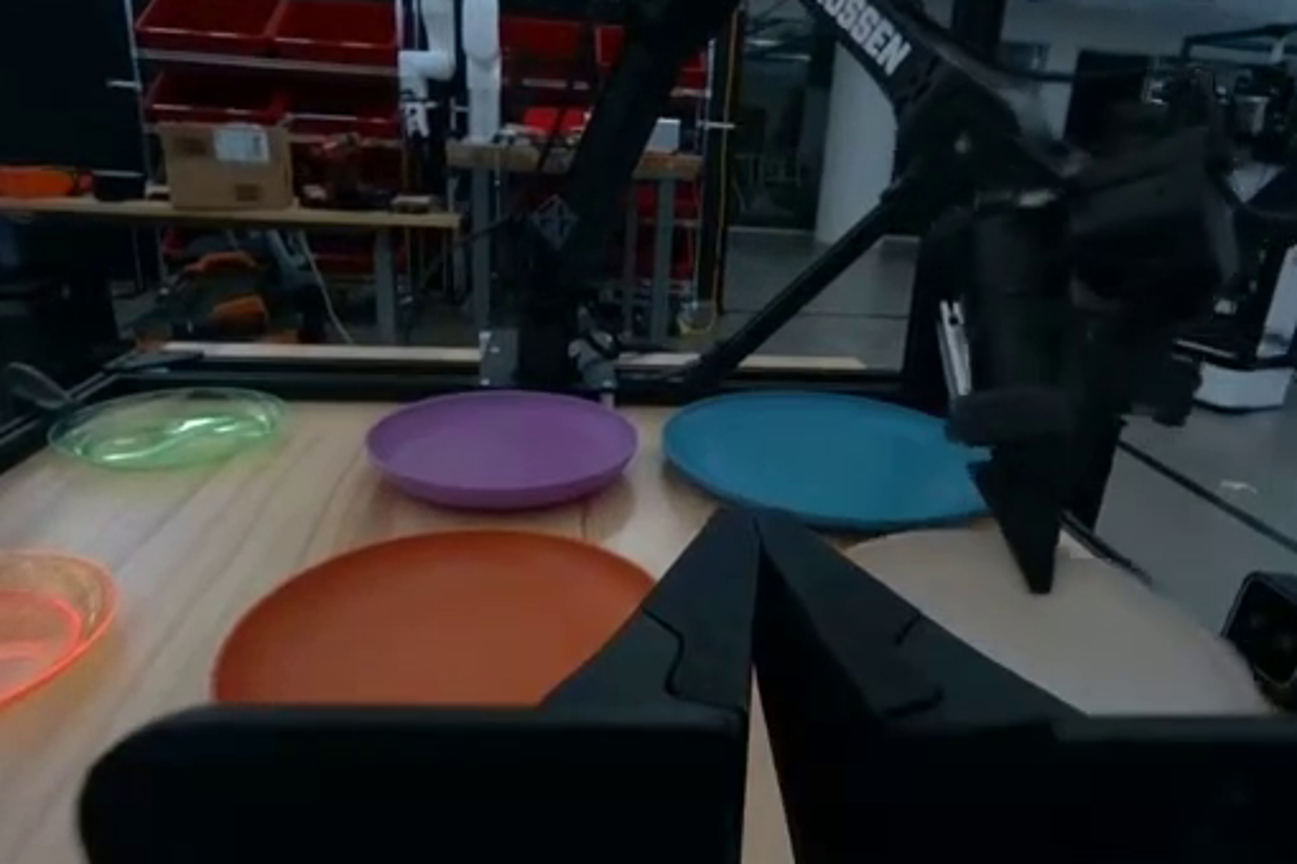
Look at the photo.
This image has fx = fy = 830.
<question>Looking at the picture, what's the actual width of the cardboard box (inches)? Answer in a sentence.</question>
<answer>My estimate is 11.2 in.</answer>
<question>In three-dimensional space, how far apart are the green plate at (169,429) and the purple plate at (482,452) (inches)? Tell me briefly.</question>
<answer>About 9.7 in apart.</answer>
<question>How far does the cardboard box lie from the point of view of this shot (inches)? Answer in a sentence.</question>
<answer>The camera is 115.7 in from the cardboard box.</answer>
<question>Find the depth of the purple plate at (482,452). Measure in inches. Answer in a sentence.</question>
<answer>The depth is 25.2 in.</answer>
<question>Which sits further from the lens, the green plate at (169,429) or the orange plate at (447,618)? Tell me briefly.</question>
<answer>the green plate</answer>
